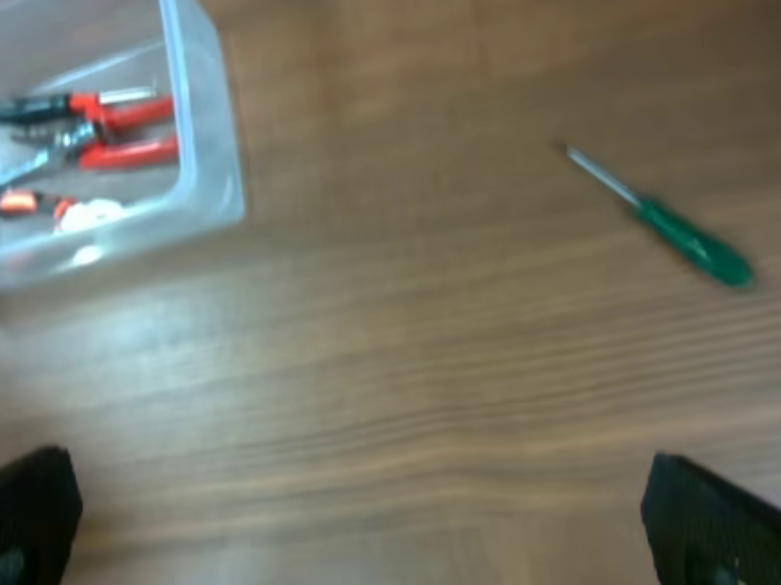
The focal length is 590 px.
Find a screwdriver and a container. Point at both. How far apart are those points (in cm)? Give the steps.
Screwdriver: at (708, 251), depth: about 33.5 cm
Container: at (87, 22), depth: about 42.9 cm
Offset across the image: about 43.7 cm
Depth offset = 42.9 - 33.5 = 9.4 cm
Total distance = sqrt(offset across the image^2 + depth offset^2) = sqrt(43.7^2 + 9.4^2) = 44.7 cm
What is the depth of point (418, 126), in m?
0.397
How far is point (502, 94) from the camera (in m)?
0.385
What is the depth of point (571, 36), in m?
0.379
